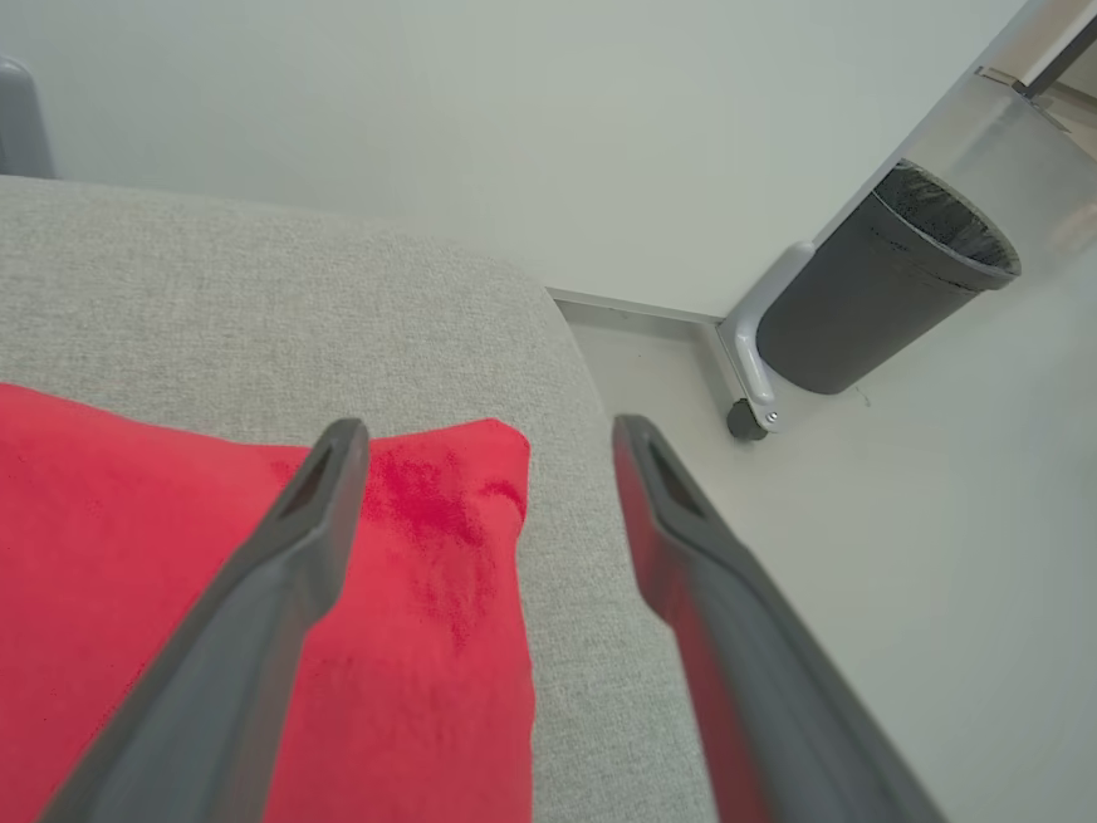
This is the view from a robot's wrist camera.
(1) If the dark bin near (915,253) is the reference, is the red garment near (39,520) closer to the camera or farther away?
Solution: Closer
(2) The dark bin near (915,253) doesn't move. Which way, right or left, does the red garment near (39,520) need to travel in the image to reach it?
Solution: Right
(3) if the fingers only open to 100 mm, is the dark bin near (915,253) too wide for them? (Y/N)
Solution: Y
